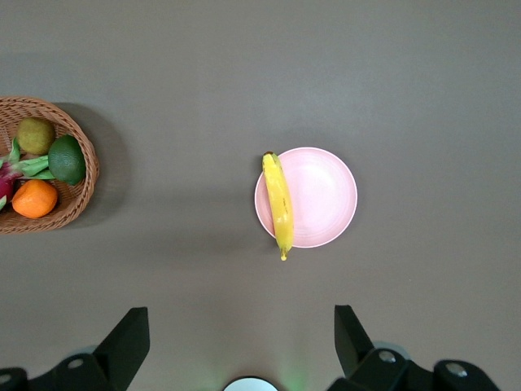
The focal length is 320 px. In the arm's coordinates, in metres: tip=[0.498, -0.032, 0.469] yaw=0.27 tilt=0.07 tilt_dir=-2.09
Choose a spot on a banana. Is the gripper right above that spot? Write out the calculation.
Banana: at (279, 197)
Going straight down, the gripper lands at: (265, 190)
Error right in the picture ≈ 0.027 m
Error up in the picture ≈ -0.008 m
Picture right, in the arm's axes = (cos(yaw), sin(yaw)) = (cos(0.27), sin(0.27)) = (0.964, 0.267)
Picture up, in the arm's axes = (-sin(yaw), cos(yaw)) = (-0.267, 0.964)
Move = error right × picture right + error up × picture up = 0.027 × (0.964, 0.267) + (-0.008) × (-0.267, 0.964) = (0.028, -0.001) m
New position = tip + move = (0.498, -0.032) + (0.028, -0.001) = (0.526, -0.033) m
Length of the move = √(0.028² + (-0.001)²) = 0.028 m
Lined up (within 0.02 m)? 0.028 ≥ 0.02, so no
